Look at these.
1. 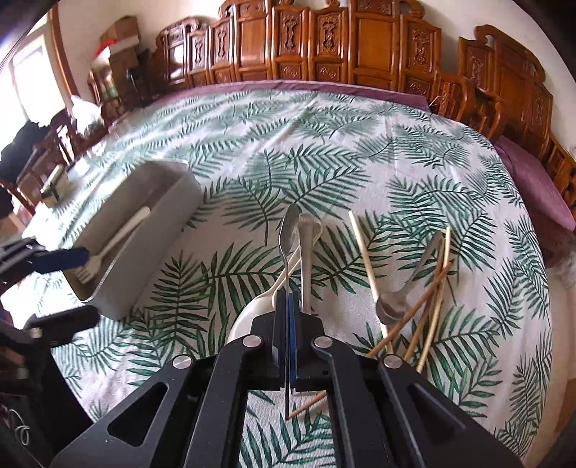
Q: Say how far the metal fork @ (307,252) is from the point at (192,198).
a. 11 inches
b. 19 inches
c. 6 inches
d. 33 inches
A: c.
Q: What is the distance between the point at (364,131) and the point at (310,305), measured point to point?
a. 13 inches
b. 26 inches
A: a.
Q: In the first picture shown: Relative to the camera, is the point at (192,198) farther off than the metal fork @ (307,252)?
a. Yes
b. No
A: a.
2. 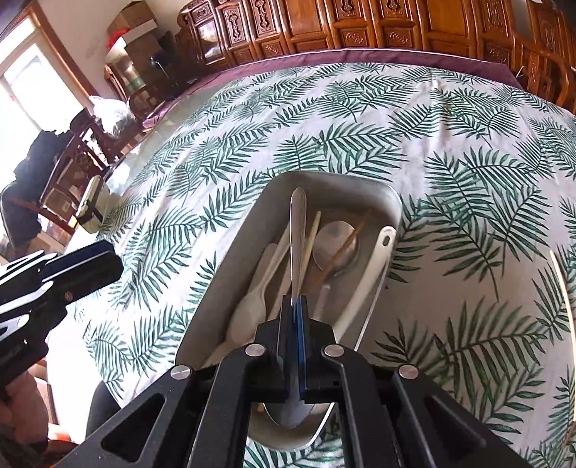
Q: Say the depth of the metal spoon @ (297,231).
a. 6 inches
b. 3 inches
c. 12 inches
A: a.
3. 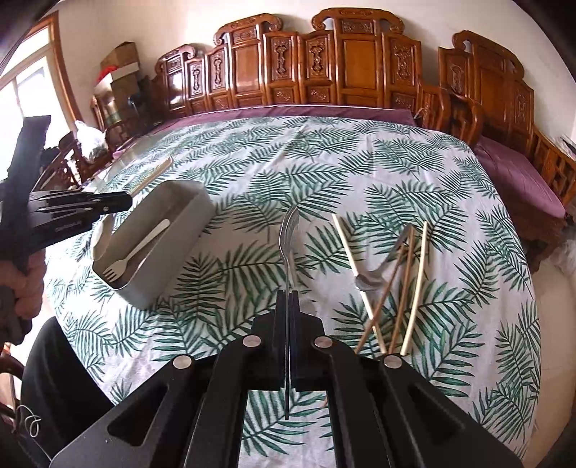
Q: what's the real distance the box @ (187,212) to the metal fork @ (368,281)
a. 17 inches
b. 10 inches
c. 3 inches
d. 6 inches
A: b.
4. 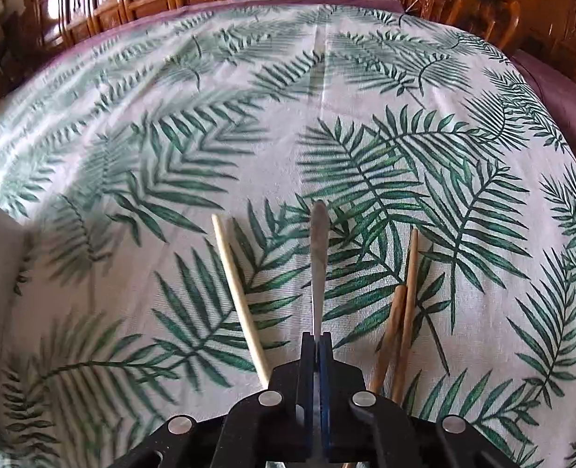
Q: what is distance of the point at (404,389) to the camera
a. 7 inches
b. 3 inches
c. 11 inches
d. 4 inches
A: d.
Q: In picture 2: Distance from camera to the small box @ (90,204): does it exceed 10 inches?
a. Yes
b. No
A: a.
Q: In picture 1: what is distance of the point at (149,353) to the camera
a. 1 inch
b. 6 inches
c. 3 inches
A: b.
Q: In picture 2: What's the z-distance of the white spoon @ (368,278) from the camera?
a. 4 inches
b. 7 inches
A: b.
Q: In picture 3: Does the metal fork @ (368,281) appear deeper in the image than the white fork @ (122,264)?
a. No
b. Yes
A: a.
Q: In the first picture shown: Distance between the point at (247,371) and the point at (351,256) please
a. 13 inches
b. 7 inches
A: b.
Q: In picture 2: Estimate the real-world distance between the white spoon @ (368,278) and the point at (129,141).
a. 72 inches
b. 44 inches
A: a.
